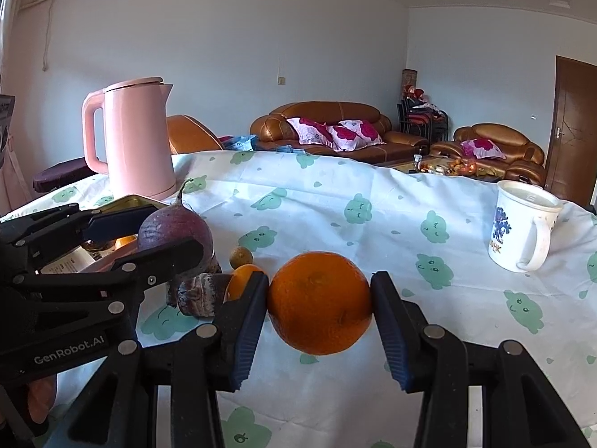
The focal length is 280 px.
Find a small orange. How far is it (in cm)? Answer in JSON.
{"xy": [318, 295], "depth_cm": 10.2}
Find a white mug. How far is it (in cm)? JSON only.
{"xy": [525, 216], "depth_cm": 25.2}
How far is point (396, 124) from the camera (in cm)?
430.9
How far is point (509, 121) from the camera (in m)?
3.184
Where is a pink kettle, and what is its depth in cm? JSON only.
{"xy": [138, 166], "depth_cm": 41.7}
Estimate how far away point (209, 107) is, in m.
2.459
